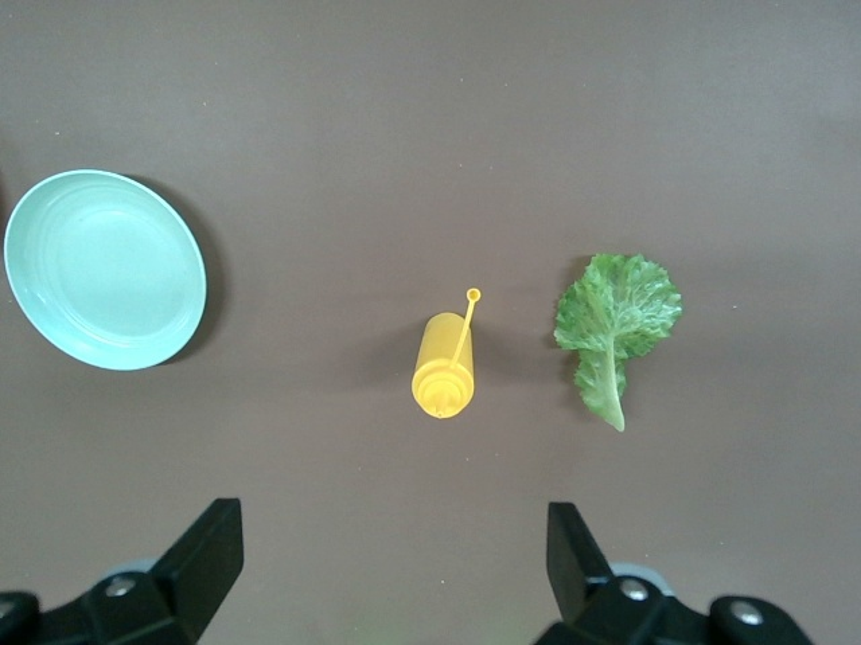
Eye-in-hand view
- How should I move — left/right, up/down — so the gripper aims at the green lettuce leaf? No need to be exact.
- The move is 185 mm to the right and 22 mm up.
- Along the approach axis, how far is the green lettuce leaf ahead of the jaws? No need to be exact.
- It's 341 mm.
